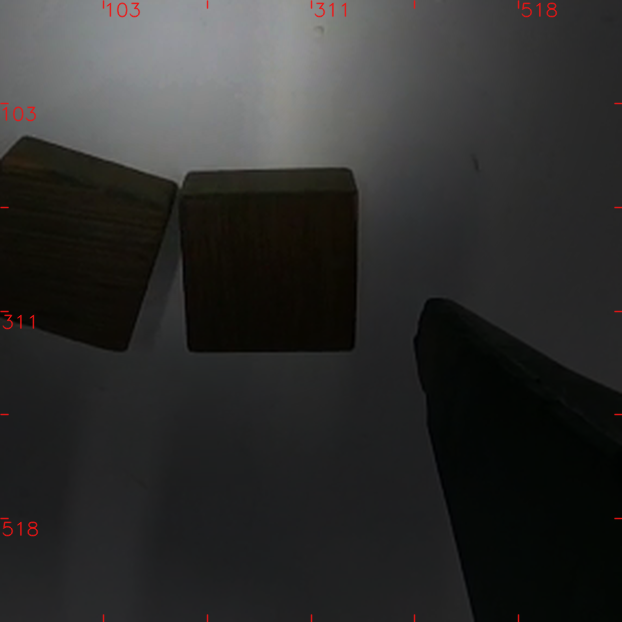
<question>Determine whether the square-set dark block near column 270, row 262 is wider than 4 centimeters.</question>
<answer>no</answer>
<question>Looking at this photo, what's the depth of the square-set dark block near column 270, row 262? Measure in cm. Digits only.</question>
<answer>14.4</answer>
